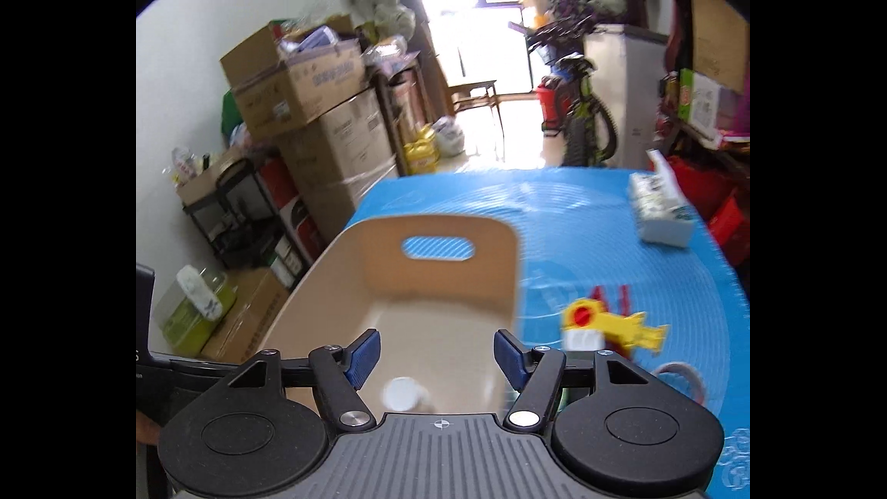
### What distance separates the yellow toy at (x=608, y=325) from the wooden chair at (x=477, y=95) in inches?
approximately 96.8 in

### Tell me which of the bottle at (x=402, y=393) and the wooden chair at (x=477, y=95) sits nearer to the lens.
the bottle

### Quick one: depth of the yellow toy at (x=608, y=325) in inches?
approximately 9.7 in

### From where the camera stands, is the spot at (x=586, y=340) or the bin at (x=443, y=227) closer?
the spot at (x=586, y=340)

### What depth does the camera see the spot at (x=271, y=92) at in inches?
approximately 24.9 in

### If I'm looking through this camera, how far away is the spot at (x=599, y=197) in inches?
approximately 17.8 in

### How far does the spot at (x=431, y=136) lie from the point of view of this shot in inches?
approximately 64.5 in

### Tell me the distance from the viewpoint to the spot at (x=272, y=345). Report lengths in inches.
approximately 8.7 in

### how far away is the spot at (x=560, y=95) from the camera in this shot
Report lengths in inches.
approximately 52.4 in

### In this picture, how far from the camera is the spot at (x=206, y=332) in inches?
approximately 27.1 in

